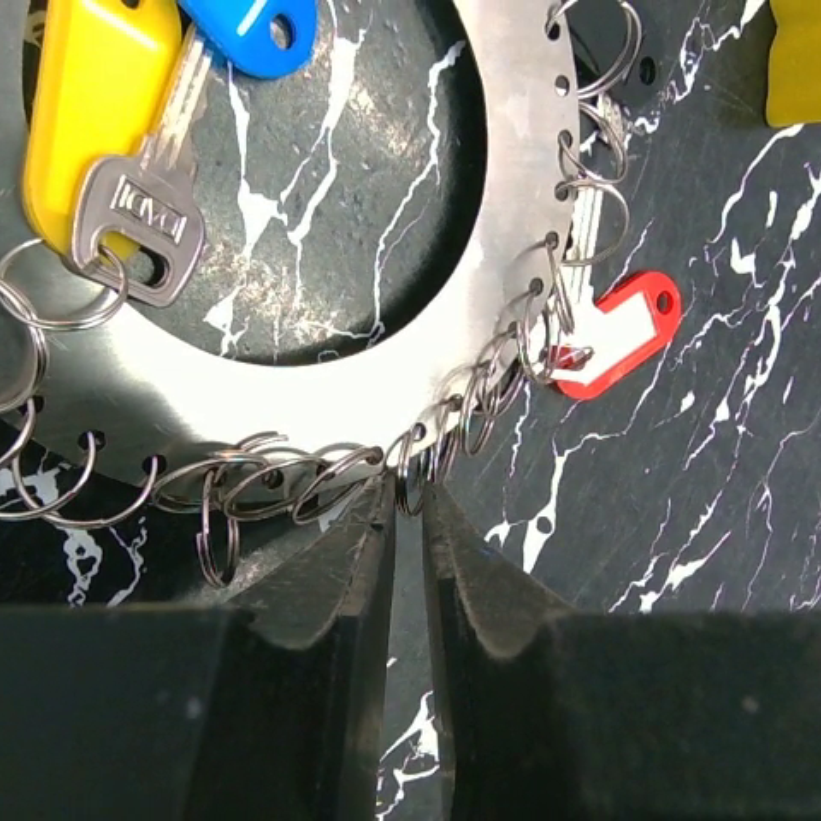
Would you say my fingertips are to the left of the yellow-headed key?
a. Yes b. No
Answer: b.
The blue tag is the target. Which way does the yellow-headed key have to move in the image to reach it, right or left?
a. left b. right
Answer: b.
